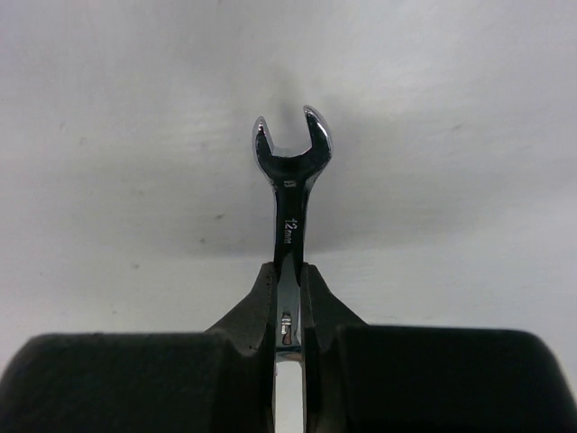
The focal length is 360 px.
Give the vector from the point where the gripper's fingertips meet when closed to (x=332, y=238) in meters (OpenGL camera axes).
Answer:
(0.020, 0.014, -0.012)

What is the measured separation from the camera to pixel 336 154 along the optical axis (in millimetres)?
140

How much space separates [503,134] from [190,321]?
169 mm

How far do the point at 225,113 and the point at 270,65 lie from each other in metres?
0.02

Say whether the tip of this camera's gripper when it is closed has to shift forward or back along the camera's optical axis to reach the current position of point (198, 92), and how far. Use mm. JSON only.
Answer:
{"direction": "back", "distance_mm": 23}

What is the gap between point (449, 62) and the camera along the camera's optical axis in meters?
0.12

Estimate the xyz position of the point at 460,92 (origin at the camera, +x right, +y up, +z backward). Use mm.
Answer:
(61, 46, -128)

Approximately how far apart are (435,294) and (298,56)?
13.2cm

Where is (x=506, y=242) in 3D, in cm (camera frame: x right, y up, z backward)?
(10.0, -1.1, -16.4)

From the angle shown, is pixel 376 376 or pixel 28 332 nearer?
pixel 376 376

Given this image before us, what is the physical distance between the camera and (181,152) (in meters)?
0.14

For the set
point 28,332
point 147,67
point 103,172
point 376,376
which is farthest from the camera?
point 28,332

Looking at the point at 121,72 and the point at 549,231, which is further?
the point at 549,231

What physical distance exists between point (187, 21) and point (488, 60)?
0.10 m

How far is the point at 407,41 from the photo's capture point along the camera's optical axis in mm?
119

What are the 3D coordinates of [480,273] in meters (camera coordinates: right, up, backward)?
(0.093, -0.027, -0.174)

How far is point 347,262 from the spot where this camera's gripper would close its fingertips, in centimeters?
3.4

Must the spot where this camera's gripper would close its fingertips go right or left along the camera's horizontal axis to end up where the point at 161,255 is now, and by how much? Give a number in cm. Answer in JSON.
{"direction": "left", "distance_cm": 5.9}

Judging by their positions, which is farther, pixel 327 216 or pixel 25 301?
pixel 25 301

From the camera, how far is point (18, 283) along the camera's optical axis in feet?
0.56

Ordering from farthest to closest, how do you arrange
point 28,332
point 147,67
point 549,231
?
point 28,332
point 549,231
point 147,67

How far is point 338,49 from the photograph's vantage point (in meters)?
0.12

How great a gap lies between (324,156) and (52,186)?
0.371 ft

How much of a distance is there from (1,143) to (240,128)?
0.09m

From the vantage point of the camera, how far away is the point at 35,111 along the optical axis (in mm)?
128

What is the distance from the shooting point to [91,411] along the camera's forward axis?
1.19 inches

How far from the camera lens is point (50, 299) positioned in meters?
0.18
